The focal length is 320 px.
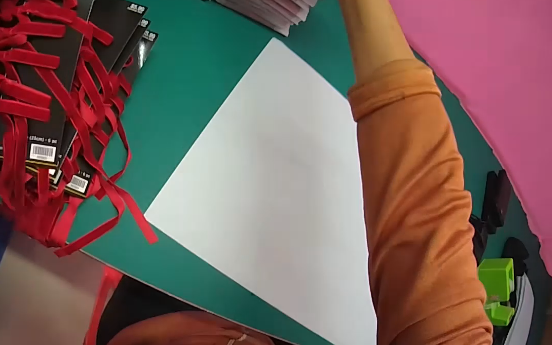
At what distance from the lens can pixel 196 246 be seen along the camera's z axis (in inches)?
12.75

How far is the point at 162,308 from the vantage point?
1.422ft

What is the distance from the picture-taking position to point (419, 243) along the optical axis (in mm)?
192

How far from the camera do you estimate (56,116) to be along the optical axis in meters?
0.208

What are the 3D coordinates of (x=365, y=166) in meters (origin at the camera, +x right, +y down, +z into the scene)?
(0.075, -0.005, 0.255)

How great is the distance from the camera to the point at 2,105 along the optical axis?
0.567ft

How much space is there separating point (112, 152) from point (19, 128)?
121 millimetres

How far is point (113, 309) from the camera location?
430mm

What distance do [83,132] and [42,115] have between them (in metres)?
0.045

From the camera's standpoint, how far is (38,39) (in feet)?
0.619

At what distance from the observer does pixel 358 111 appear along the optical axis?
0.261m

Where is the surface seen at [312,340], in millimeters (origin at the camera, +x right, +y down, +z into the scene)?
(59, 218, 377)

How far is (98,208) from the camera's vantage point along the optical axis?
282 mm

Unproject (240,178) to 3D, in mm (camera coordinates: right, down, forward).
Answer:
(-41, 7, 357)
